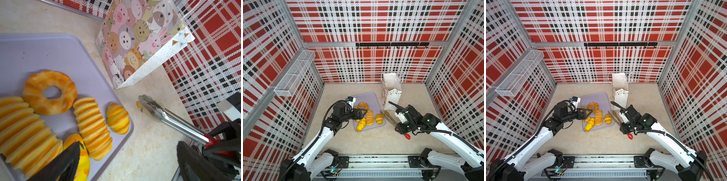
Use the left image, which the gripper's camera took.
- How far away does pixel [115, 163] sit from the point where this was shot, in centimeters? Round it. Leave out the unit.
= 28
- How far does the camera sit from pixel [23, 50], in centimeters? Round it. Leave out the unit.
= 27
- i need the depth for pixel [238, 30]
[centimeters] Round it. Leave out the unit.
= 45
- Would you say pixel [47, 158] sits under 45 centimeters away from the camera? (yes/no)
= Yes.
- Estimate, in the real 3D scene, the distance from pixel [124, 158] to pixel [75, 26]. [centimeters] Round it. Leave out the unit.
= 47
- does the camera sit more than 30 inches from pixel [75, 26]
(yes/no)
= No.
